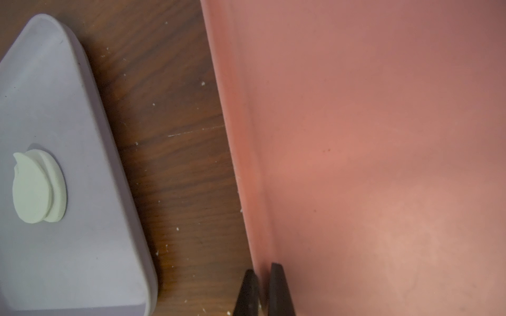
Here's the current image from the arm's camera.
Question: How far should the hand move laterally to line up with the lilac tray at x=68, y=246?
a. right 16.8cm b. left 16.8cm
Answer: b

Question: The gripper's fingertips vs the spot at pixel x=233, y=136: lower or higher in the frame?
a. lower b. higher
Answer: a

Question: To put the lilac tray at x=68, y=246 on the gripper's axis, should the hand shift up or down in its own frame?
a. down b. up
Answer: a

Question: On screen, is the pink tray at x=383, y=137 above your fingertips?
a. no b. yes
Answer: b

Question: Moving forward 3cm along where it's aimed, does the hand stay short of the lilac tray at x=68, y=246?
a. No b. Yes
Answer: b

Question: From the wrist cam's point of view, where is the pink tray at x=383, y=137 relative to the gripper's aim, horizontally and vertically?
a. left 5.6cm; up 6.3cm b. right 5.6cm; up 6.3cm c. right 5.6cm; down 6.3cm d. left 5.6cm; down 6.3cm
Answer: b

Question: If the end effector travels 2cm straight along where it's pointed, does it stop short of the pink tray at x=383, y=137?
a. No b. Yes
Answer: a

